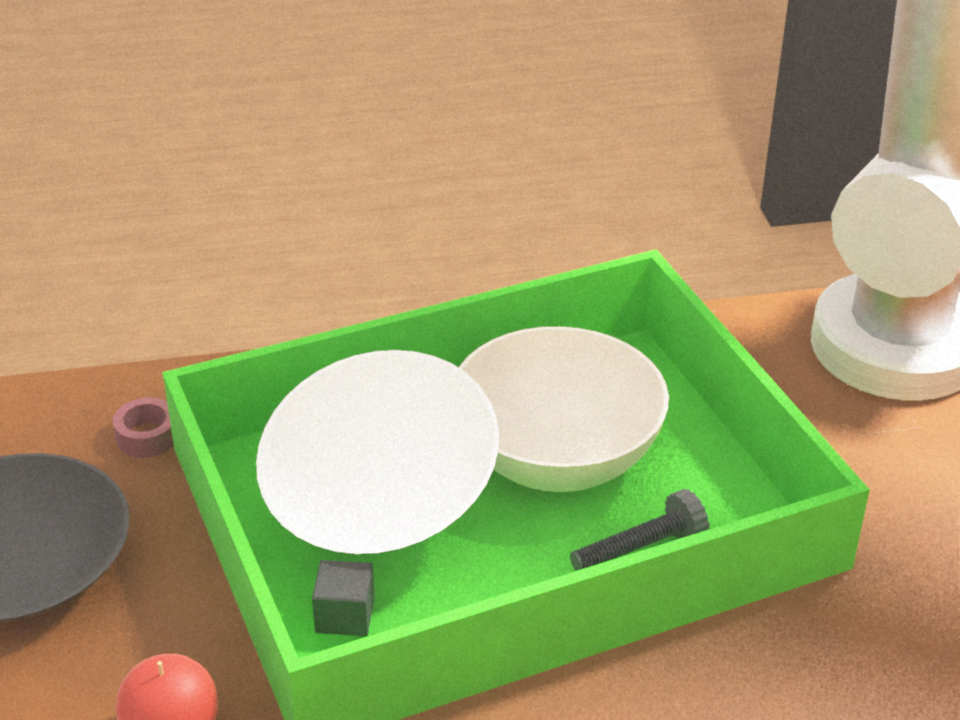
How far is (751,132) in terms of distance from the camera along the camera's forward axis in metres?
3.225

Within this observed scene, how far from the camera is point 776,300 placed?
1333 millimetres

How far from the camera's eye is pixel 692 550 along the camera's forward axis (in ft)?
3.303

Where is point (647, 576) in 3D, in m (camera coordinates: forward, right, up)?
(1.004, 0.106, -0.137)

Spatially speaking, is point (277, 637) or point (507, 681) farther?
point (507, 681)

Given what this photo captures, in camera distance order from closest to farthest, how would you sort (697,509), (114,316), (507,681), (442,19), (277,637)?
1. (277,637)
2. (507,681)
3. (697,509)
4. (114,316)
5. (442,19)

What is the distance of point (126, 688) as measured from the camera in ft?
3.103

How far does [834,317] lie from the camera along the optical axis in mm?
1257

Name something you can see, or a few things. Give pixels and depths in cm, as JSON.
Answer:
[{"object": "cube", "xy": [343, 598], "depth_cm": 101.7}]

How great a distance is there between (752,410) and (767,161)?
6.072 feet

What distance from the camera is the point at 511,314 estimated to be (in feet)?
4.027

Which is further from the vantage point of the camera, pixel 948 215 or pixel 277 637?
pixel 948 215

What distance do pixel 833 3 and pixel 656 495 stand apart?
175.3 cm

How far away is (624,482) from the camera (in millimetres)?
1154

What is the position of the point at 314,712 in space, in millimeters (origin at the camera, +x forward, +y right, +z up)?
(952, -100, -212)

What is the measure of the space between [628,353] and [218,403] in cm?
30.6

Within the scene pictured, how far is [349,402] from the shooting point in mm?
1137

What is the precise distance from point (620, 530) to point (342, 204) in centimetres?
197.4
